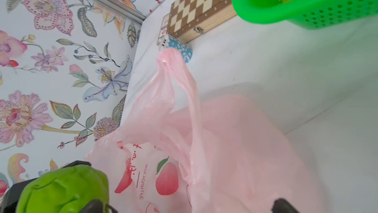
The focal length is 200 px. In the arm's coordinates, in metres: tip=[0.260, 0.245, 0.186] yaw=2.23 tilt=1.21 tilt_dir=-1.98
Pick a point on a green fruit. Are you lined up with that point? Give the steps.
Green fruit: at (55, 206)
Going straight down, the gripper lands at: (327, 209)
Gap right in the image ≈ -0.105 m
Gap up in the image ≈ 0.004 m
Image right, in the arm's axes = (cos(yaw), sin(yaw)) = (cos(2.23), sin(2.23)) = (-0.612, 0.790)
Image up, in the arm's axes = (-sin(yaw), cos(yaw)) = (-0.790, -0.612)
Move = gap right × image right + gap up × image up = -0.105 × (-0.612, 0.790) + 0.004 × (-0.790, -0.612) = (0.061, -0.085) m
New position = tip + move = (0.260, 0.245) + (0.061, -0.085) = (0.321, 0.160) m
Length of the move = √(0.061² + (-0.085)²) = 0.105 m
Lined up (within 0.02 m)? 0.105 ≥ 0.02, so no
